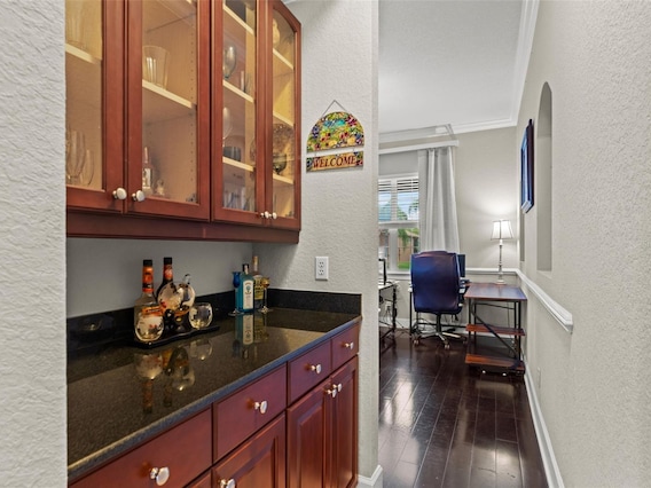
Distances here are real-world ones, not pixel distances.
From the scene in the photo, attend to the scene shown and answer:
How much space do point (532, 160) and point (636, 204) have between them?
219cm

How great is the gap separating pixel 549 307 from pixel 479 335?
3.18 meters

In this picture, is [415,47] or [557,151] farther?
[415,47]

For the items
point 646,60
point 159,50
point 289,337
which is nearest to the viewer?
point 646,60

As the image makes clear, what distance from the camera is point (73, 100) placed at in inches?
35.2

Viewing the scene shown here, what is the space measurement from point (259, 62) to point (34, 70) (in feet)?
4.16

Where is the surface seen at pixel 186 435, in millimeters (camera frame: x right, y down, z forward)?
(-302, 415, 795)

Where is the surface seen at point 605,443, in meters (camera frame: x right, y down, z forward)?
(0.80, 0.57, 1.08)

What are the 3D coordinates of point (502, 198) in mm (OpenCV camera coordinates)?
(2331, -597, 4964)

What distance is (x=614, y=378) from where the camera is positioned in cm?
101

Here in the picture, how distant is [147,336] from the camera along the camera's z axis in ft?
4.05

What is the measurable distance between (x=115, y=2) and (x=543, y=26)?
2310 mm

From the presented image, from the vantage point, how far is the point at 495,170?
5.00m

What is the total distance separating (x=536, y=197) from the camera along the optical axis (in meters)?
2.63

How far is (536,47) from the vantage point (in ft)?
8.36

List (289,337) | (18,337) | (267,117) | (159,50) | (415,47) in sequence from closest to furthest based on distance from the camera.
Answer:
(18,337)
(159,50)
(289,337)
(267,117)
(415,47)

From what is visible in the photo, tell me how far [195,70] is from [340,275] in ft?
3.52

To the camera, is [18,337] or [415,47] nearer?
[18,337]

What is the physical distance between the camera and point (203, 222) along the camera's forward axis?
129 centimetres

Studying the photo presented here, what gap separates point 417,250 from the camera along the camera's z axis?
542 cm

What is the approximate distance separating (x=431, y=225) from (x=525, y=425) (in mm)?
3075

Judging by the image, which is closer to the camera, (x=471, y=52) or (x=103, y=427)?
(x=103, y=427)

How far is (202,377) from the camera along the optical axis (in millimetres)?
941
